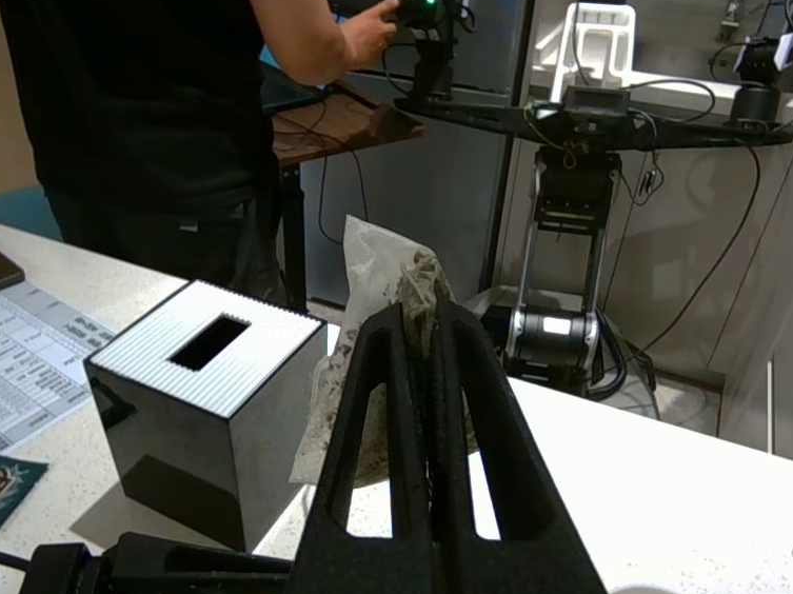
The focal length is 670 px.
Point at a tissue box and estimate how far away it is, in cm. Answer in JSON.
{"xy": [199, 376], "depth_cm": 48.3}
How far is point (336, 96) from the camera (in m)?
1.530
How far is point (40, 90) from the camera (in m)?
0.903
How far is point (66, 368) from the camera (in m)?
0.729
